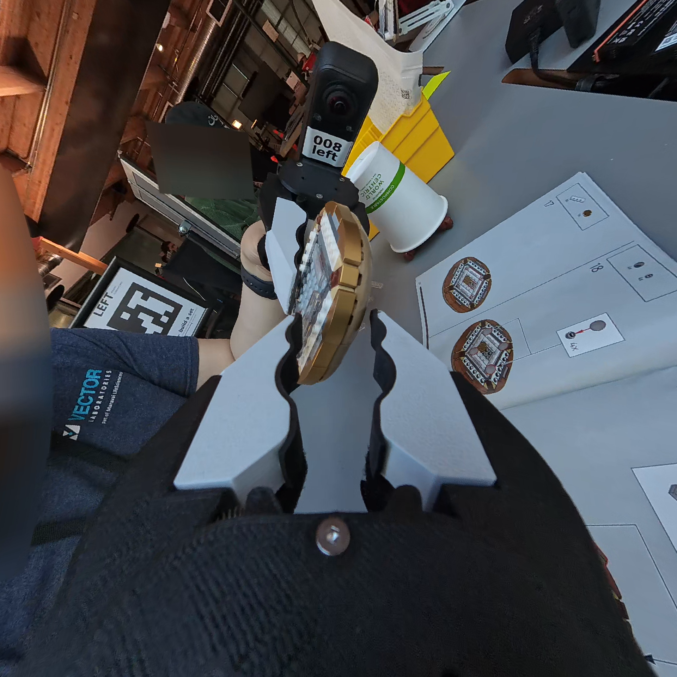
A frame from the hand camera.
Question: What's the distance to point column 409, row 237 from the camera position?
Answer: I'd say 35.5 cm.

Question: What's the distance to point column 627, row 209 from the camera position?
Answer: I'd say 21.2 cm.

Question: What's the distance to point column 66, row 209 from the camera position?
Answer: I'd say 472.1 cm.

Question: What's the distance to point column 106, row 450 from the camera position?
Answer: I'd say 33.5 cm.

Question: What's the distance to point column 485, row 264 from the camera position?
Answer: I'd say 28.8 cm.

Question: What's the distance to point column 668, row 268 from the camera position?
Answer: I'd say 16.9 cm.

